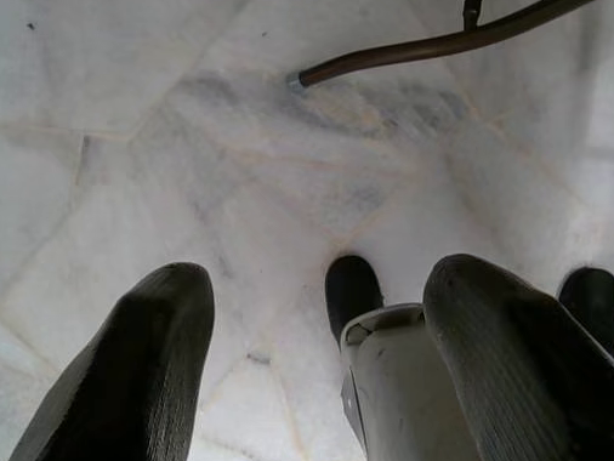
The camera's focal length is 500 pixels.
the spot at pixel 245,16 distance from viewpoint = 68.6 cm.
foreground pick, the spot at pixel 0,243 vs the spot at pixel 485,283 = The spot at pixel 485,283.
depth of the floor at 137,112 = 68.5 cm.
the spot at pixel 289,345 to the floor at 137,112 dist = 38.5 cm.
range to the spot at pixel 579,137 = 66.6 cm.
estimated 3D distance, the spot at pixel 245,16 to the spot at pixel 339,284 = 39.0 cm.
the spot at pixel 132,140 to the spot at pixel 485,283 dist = 67.1 cm.
